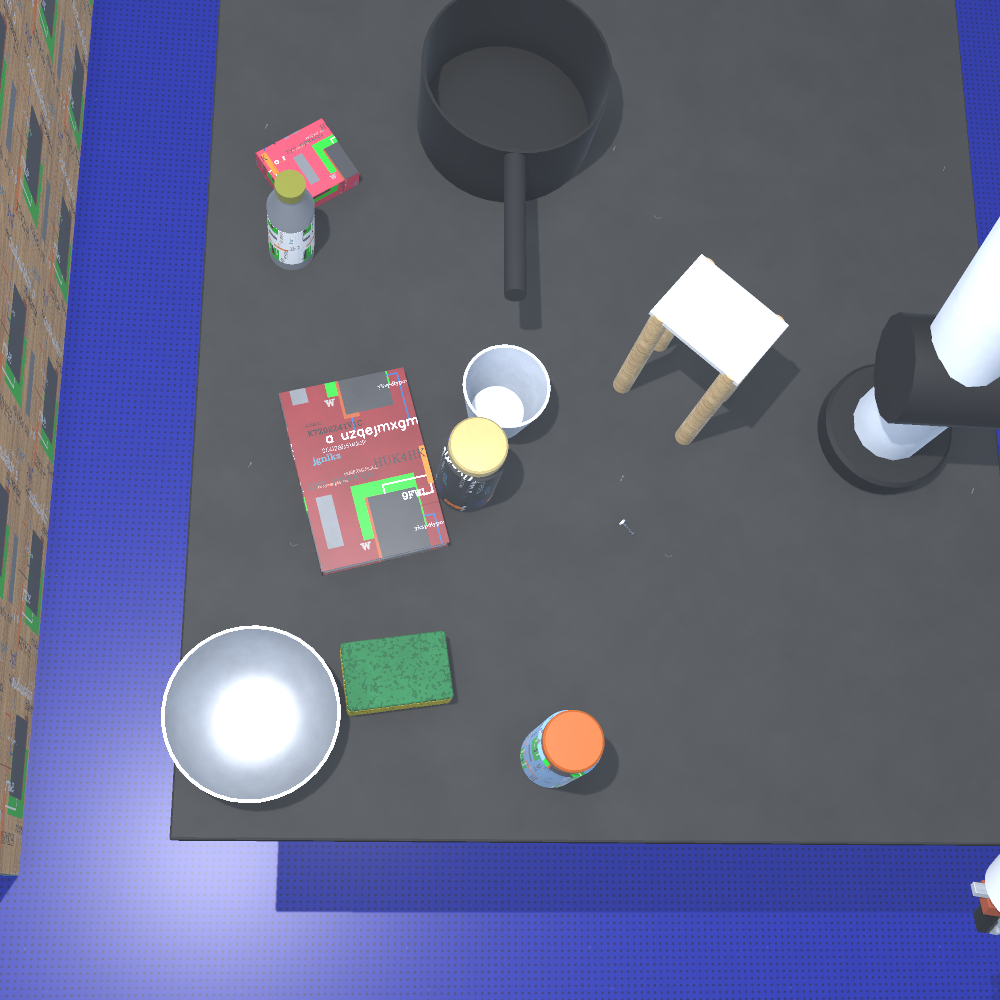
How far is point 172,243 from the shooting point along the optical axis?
8.256ft

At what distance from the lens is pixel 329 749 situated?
1379 mm

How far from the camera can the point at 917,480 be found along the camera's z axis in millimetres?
1553

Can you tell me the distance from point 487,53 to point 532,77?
0.057 metres

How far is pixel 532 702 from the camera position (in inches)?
58.02

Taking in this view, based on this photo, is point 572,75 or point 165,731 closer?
point 165,731

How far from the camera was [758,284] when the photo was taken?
5.346 ft

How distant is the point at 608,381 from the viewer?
62.07 inches

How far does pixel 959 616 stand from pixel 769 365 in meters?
0.331

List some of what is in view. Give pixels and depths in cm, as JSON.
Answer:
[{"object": "box", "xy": [312, 161], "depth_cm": 157.2}, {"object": "sponge", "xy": [396, 673], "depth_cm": 142.7}]

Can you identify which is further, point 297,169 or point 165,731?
point 297,169

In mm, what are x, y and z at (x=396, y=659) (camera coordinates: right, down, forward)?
(-100, 154, 1431)

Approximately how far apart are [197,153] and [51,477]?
626 millimetres

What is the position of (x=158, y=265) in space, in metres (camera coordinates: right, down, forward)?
(-0.575, -0.395, 2.503)

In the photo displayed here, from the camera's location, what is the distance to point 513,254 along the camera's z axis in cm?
145.2

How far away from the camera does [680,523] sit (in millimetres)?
1544

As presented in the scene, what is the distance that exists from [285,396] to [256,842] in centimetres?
99.9

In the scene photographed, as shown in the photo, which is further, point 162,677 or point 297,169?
point 162,677
